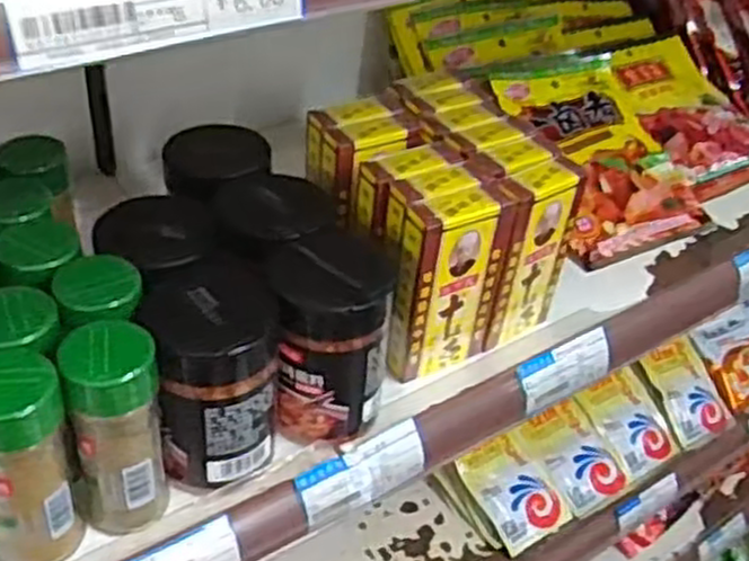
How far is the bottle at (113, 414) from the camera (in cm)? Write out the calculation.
Edge pixels: (97, 322), (138, 530)
Actual size ≈ 10.0 cm
Size in pixels = √((138 − 97)² + (530 − 322)²) = 212 px
Focal length ≈ 870 px
Distance from the camera = focal length × actual size / size in pixels = 870 × 10.0 / 212 = 41.0 cm
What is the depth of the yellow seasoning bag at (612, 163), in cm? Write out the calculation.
Edge pixels: (554, 60), (645, 251)
Actual size ≈ 17.0 cm
Size in pixels = √((645 − 554)² + (251 − 60)²) = 212 px
Distance from the camera = focal length × actual size / size in pixels = 870 × 17.0 / 212 = 69.8 cm
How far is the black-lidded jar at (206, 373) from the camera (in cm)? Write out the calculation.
Edge pixels: (194, 262), (235, 484)
Actual size ≈ 11.5 cm
Size in pixels = √((235 − 194)² + (484 − 262)²) = 226 px
Distance from the camera = focal length × actual size / size in pixels = 870 × 11.5 / 226 = 44.3 cm
